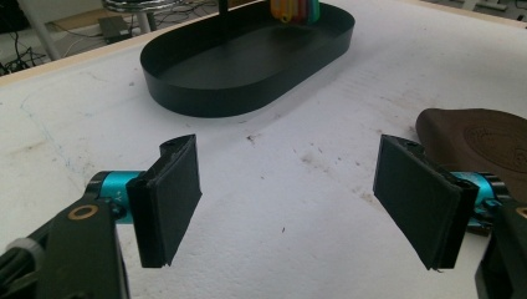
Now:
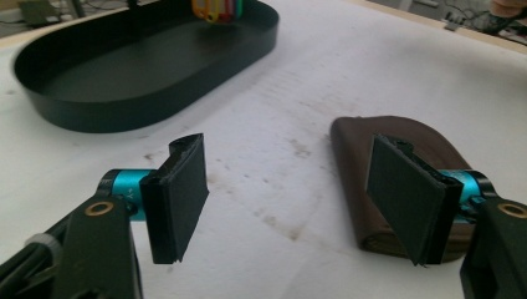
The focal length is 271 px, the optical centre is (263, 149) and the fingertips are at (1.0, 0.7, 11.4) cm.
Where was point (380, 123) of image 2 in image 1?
[471, 115]
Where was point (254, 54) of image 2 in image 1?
[330, 55]
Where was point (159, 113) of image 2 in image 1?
[254, 103]
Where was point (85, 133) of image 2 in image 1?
[194, 117]
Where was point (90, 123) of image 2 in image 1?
[199, 108]
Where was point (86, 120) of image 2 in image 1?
[197, 105]
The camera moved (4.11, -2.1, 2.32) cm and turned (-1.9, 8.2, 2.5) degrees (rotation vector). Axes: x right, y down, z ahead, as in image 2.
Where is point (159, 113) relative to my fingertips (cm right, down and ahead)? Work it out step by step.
Same point in image 1: (254, 103)
Lens distortion: small
Corrected for the turn = (254, 103) rotated by (1.9, -8.2, -2.5) degrees = (212, 94)
Disparity in x = 212 - 159 = 53 px
Pixels from centre = 212 - 263 = -51 px
Depth = (focal length × move right - pixels from centre × move ahead) / disparity = (271 × 4.11 - (-51) × 2.32) / 53 = (1113.81 - (-118.32)) / 53 = 1232.13 / 53 = 23.2 cm
Right of the camera = (x - centre x) × depth / focal length = (159 - 263) × 23.2 / 271 = -8.9 cm
Down from the camera = (y - centre y) × depth / focal length = (113 - 149) × 23.2 / 271 = -3.1 cm
From the fingertips = (right, down, depth) - fingertips = (-8.9, -3.1, 23.2) - (1.0, 0.7, 11.4) = (-9.9, -3.8, 11.8) cm
Between the fingers? no
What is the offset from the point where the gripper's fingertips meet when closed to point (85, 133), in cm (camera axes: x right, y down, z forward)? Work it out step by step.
Same point in image 1: (194, 117)
Lens distortion: small
Corrected for the turn = (194, 117) rotated by (1.9, -8.2, -2.5) degrees = (149, 110)
Disparity in x = 149 - 85 = 64 px
Pixels from centre = 149 - 263 = -114 px
Depth = (focal length × move right - pixels from centre × move ahead) / disparity = (271 × 4.11 - (-114) × 2.32) / 64 = (1113.81 - (-264.48)) / 64 = 1378.29 / 64 = 21.5 cm
Right of the camera ≈ -14.4 cm
Down from the camera ≈ -1.2 cm
From the fingertips = (right, down, depth) - fingertips = (-14.4, -1.2, 21.5) - (1.0, 0.7, 11.4) = (-15.4, -1.9, 10.1) cm
Between the fingers? no
